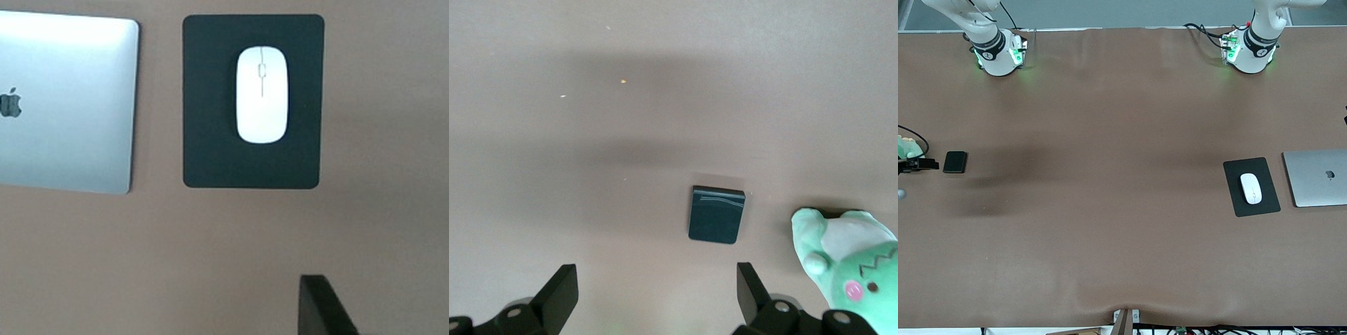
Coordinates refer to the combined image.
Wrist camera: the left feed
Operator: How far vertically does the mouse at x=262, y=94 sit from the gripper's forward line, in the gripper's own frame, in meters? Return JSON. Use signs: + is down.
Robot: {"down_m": -0.040}
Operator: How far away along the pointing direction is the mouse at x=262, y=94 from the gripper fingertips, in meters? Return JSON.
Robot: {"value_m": 0.419}
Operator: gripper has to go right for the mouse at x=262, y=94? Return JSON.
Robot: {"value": true}
